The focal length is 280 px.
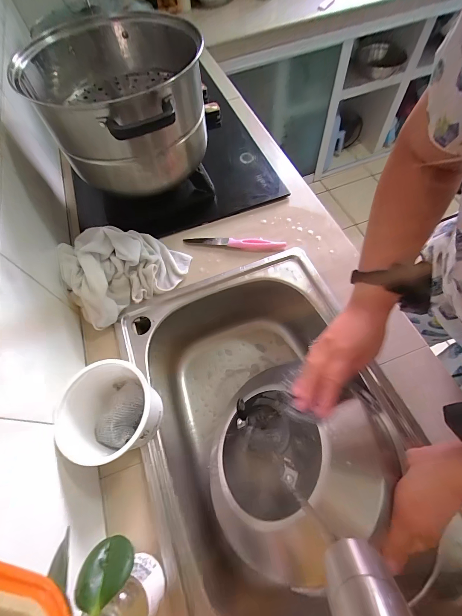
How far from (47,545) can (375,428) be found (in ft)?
1.336

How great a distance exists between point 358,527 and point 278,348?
0.325 m

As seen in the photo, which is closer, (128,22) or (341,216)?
(128,22)

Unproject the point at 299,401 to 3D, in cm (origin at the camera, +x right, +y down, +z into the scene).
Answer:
(9.0, 12.2, 36.0)

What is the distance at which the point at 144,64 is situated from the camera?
2.099 ft

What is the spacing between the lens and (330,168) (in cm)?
181.4

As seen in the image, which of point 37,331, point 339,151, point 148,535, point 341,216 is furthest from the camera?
point 339,151

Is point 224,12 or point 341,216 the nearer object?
point 224,12

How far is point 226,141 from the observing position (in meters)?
0.784

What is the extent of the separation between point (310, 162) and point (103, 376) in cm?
179.0

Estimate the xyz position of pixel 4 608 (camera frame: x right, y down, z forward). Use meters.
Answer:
(-0.081, 0.108, 0.099)

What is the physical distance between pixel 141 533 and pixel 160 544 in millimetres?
27

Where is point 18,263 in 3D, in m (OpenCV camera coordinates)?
(-0.283, -0.059, 0.367)

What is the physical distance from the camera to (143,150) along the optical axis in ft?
1.431

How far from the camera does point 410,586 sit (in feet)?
1.028

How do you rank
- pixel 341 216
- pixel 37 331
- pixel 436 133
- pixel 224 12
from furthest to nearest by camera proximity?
pixel 341 216 > pixel 224 12 > pixel 37 331 > pixel 436 133

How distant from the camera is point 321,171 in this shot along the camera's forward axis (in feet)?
5.884

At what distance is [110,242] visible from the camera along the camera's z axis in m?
0.465

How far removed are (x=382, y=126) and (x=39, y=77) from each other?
6.852ft

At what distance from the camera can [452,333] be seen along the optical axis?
20.51 inches

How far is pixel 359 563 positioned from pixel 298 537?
0.333 meters

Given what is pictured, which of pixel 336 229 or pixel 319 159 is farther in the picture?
pixel 319 159

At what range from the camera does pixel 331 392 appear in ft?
1.111
